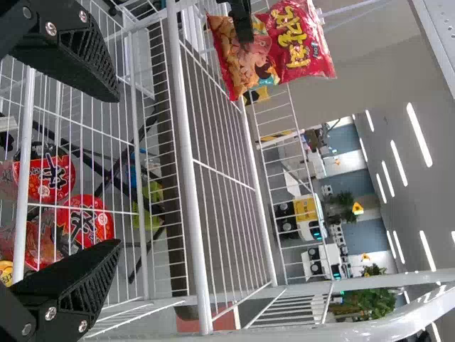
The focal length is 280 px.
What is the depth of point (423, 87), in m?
1.943
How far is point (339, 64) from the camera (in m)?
1.566
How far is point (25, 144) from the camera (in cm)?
41.7
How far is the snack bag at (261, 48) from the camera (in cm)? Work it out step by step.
True span ≈ 19.9 cm
Edge pixels: (219, 58), (323, 35)
Apparent span = √((323 - 219)² + (58 - 35)²) = 107 px
Distance = focal length · true span / apparent span = 280 · 19.9 / 107 = 52.1 cm
